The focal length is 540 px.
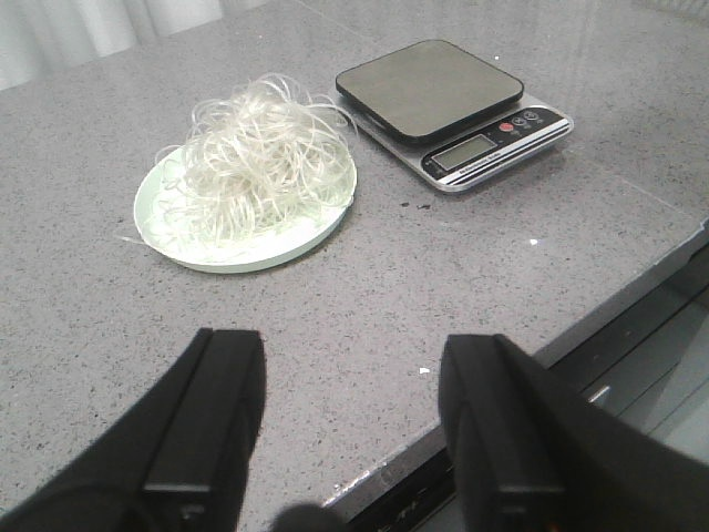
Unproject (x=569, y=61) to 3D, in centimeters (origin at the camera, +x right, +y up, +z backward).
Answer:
(23.0, 19.3, -58.8)

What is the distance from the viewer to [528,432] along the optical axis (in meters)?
0.086

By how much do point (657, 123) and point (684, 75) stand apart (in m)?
0.098

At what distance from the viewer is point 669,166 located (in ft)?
1.479

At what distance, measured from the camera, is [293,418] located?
32.0cm

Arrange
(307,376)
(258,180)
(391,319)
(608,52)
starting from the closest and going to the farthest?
(307,376), (391,319), (258,180), (608,52)

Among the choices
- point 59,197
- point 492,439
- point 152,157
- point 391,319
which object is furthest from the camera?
point 152,157

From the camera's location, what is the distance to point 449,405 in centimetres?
10.6

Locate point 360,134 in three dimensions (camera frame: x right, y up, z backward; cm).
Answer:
(0.5, 10.2, -52.2)

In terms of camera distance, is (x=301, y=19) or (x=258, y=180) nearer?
(x=258, y=180)

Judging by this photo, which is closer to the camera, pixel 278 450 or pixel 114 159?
pixel 278 450

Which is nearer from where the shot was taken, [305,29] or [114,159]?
[114,159]

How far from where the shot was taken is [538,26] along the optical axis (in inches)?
25.82

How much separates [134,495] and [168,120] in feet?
1.823

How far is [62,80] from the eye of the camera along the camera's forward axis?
0.663 metres

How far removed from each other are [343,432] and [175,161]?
29.7cm

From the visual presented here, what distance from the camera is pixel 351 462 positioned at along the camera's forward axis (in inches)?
11.75

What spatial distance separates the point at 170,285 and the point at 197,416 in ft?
1.107

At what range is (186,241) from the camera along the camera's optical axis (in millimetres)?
421

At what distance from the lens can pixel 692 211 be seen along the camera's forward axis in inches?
16.23

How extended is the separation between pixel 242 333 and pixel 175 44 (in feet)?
2.285

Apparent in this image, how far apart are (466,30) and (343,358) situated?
48.3 centimetres

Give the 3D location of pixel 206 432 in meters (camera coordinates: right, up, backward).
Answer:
(-0.023, -0.029, -0.083)
